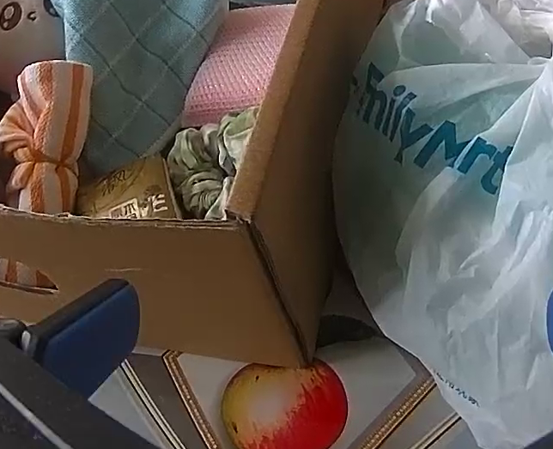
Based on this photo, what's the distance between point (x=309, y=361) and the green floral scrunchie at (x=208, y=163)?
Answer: roughly 4.7 inches
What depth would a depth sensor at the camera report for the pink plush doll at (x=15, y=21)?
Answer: roughly 15.0 inches
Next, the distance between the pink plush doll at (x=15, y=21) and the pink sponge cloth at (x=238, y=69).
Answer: roughly 6.1 inches
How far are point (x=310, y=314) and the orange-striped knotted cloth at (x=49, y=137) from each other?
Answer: roughly 6.4 inches
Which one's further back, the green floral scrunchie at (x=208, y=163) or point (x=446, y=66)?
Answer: the green floral scrunchie at (x=208, y=163)
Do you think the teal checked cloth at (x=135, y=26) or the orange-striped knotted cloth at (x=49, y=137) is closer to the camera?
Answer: the orange-striped knotted cloth
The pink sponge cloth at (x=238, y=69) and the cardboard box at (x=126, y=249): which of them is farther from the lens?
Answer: the pink sponge cloth
